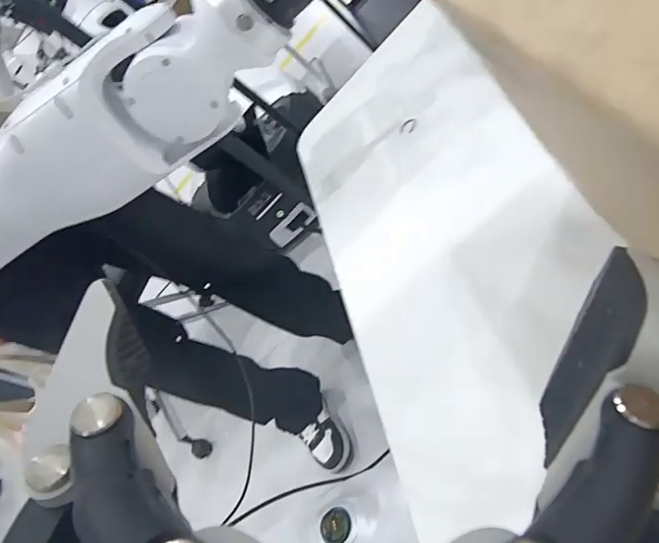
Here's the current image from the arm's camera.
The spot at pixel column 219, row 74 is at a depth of 36.5 centimeters.
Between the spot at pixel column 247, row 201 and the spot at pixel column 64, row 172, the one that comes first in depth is the spot at pixel column 64, row 172.
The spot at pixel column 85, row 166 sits 38.5 centimeters from the camera.
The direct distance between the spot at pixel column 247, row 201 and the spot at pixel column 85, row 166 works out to 96.5 centimeters.
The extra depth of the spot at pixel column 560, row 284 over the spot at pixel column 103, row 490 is 18.4 centimeters.
